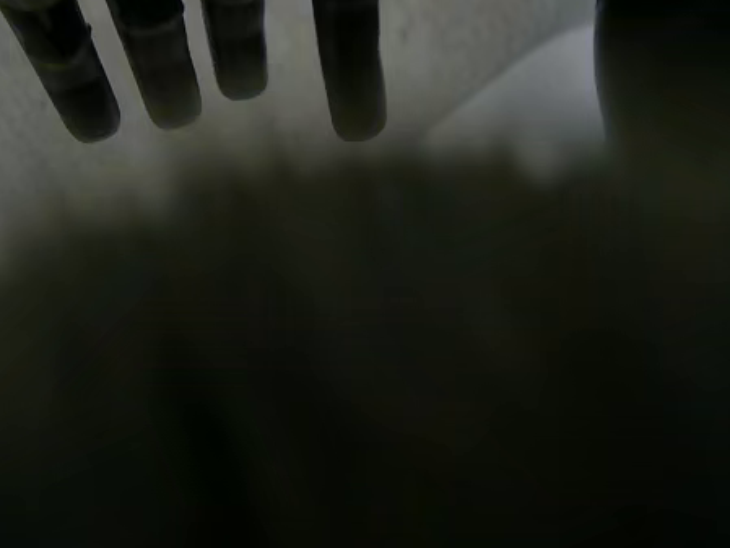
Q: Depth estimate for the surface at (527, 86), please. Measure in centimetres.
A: 69.0 cm
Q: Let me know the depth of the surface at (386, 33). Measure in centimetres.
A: 70.6 cm
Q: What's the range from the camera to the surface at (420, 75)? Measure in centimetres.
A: 73.7 cm
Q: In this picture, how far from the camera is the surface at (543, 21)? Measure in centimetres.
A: 89.0 cm
